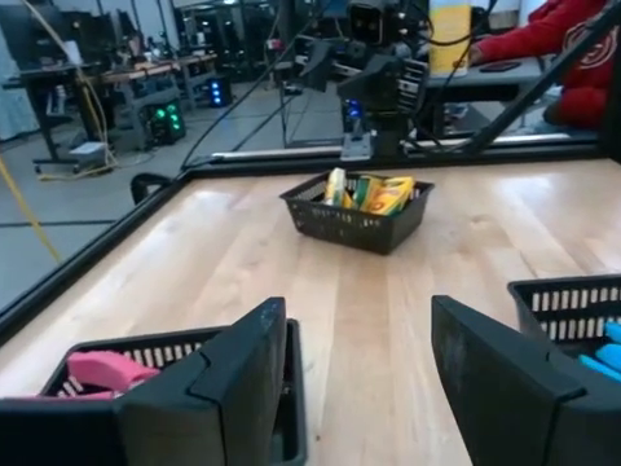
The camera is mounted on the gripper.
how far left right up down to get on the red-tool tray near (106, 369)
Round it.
Left: 14 centimeters, then down: 11 centimeters

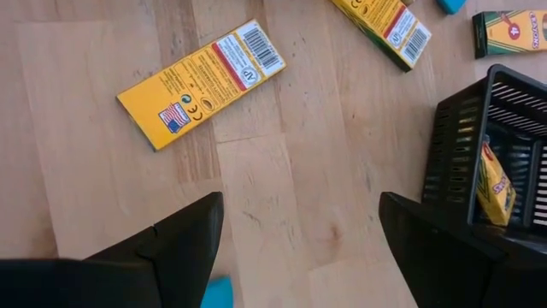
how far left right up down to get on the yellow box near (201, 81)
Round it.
Left: 6 centimeters, then up: 4 centimeters

